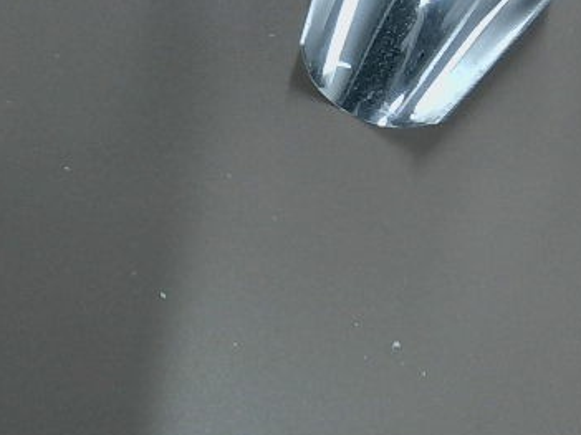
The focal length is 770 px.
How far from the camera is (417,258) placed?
1.099 feet

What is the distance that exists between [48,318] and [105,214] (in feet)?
0.164

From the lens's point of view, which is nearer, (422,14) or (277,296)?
(422,14)

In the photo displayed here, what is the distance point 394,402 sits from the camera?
0.338 m

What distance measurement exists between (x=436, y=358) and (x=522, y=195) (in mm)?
80

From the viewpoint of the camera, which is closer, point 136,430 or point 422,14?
point 422,14

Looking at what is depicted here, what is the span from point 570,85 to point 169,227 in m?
0.185

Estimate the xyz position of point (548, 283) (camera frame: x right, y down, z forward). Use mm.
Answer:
(113, 29, 338)

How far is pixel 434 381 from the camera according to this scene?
0.339m

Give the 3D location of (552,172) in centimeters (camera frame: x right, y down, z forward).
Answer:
(11.4, -2.0, 33.5)

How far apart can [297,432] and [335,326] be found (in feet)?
0.157

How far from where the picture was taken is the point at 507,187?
1.098 ft

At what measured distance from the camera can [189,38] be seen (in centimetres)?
32.5

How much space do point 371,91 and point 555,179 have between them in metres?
0.091

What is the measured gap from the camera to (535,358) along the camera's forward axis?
13.37 inches

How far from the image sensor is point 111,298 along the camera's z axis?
330 mm

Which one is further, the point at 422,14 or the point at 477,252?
the point at 477,252

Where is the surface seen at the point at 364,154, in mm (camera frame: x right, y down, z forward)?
(32, -27, 331)

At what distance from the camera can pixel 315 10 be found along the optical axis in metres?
0.309

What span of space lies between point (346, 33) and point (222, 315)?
0.130m

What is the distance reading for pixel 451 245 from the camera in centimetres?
33.5
